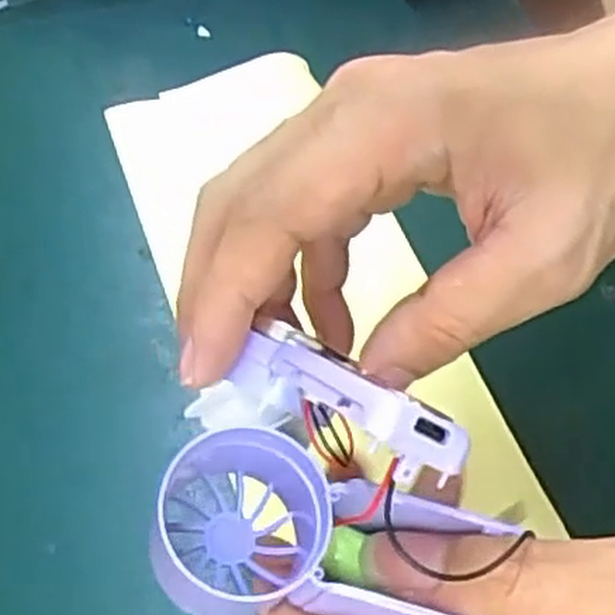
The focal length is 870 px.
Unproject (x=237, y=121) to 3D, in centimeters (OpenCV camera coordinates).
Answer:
(-3.5, -9.3, 43.0)

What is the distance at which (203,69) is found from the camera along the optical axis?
0.438m

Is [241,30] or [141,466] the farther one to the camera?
[241,30]

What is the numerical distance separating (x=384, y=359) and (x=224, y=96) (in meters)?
0.242

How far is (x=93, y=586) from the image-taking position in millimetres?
319

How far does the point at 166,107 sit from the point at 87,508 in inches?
7.83

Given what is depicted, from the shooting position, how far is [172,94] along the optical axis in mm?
426

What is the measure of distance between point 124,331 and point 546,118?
0.212m

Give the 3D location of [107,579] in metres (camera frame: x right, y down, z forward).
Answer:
(-0.072, 0.097, 0.320)

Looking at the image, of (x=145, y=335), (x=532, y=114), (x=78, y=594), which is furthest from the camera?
(x=145, y=335)

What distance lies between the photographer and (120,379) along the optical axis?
1.164 feet

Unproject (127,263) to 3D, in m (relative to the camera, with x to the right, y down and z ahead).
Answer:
(-0.079, -0.019, 0.380)

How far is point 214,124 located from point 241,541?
25.7 cm

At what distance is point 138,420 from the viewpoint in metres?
0.346

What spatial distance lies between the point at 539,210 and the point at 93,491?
0.204 meters

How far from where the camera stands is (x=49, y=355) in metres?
0.360

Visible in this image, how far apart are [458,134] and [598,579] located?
103 millimetres

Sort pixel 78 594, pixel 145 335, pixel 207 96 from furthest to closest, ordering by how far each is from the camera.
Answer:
pixel 207 96 → pixel 145 335 → pixel 78 594

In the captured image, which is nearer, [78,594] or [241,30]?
[78,594]

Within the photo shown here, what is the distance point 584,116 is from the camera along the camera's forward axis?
0.701 feet

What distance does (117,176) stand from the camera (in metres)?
0.402

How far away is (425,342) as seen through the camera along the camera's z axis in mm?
224

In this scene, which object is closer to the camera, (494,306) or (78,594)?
(494,306)
